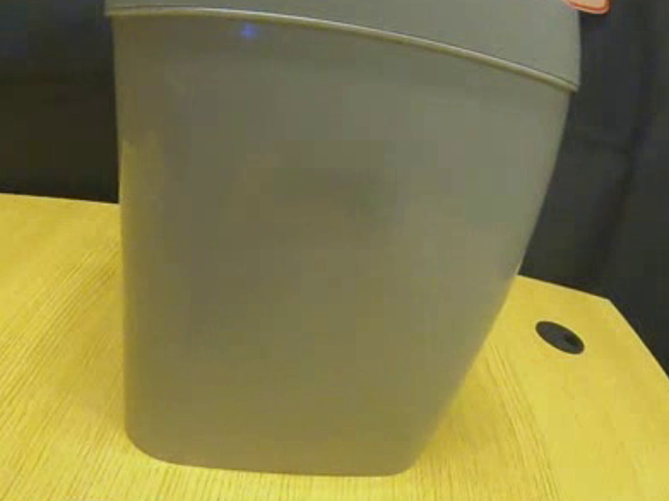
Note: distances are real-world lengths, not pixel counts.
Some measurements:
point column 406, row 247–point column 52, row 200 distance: 19.9 inches.
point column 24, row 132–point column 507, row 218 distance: 23.0 inches.
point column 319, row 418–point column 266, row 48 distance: 7.6 inches.
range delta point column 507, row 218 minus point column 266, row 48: 2.1 inches.
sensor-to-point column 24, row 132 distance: 23.0 inches.
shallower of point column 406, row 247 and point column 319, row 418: Point column 406, row 247.
